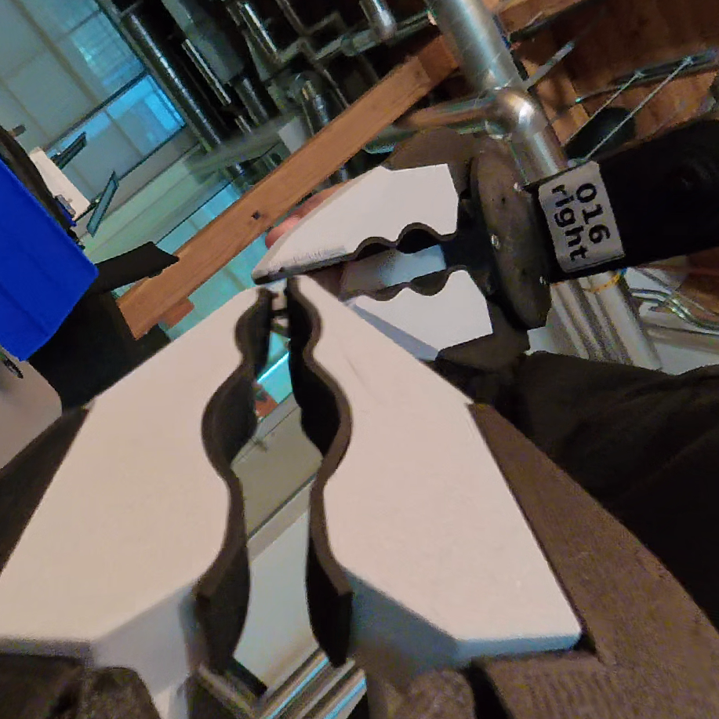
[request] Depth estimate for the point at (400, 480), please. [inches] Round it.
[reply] Around 3 in.
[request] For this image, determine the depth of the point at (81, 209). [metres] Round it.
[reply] Around 2.49 m.
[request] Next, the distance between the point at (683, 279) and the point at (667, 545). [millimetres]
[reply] Around 3791 mm.
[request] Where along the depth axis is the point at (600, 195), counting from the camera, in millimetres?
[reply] Around 256 mm.
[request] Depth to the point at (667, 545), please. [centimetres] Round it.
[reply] Around 32 cm.
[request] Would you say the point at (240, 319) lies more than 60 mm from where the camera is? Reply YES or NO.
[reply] YES.
